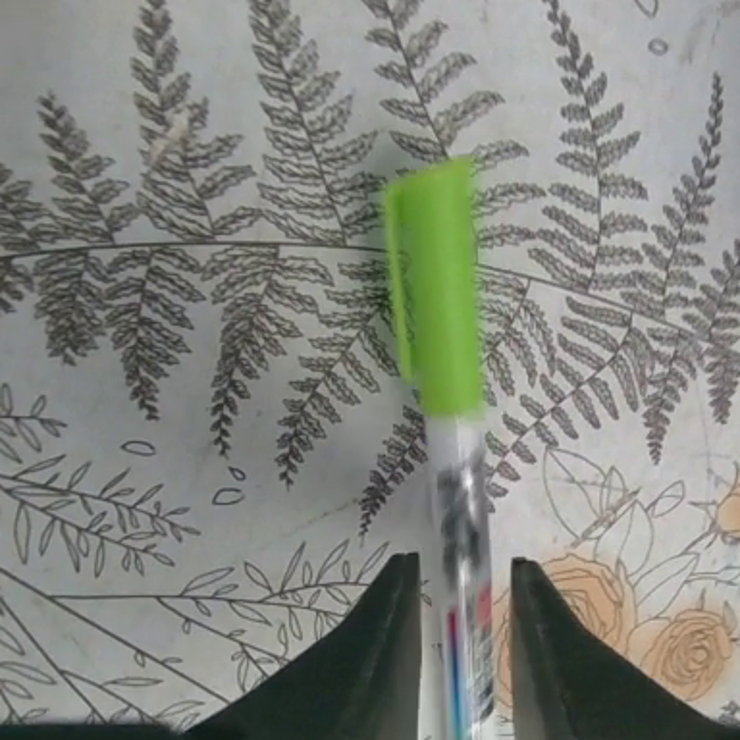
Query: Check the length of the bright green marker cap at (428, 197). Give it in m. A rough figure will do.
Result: 0.04 m
